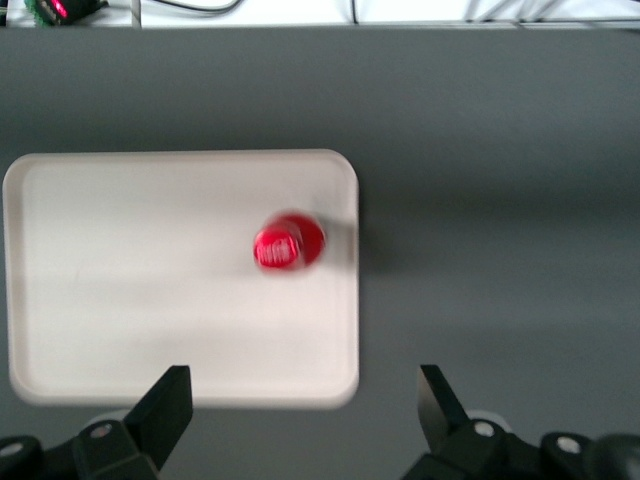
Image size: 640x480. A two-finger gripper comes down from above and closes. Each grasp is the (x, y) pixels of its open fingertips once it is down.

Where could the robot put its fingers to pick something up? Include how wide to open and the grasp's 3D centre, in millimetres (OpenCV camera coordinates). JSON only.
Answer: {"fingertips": [[269, 209], [299, 284]], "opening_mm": 55, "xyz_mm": [-27, 5, 264]}

